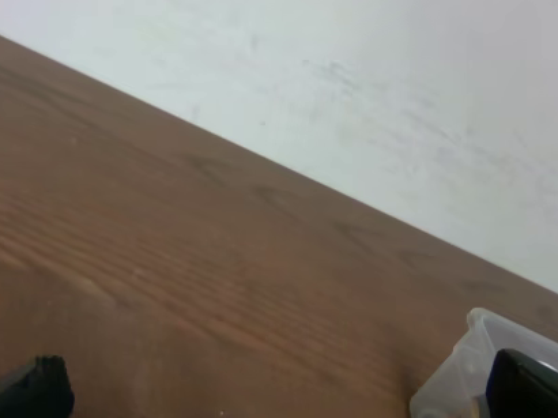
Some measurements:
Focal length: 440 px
<question>Which way and how far, horizontally and vertically, to line the fingers up with the container at pixel 448,403 in millimetres? Use signs: + is left and up.</question>
<answer>-126, -178</answer>
<question>How far ahead of the fingertips is the container at pixel 448,403, measured along the gripper's pointing direction in millimetres?</question>
<answer>148</answer>
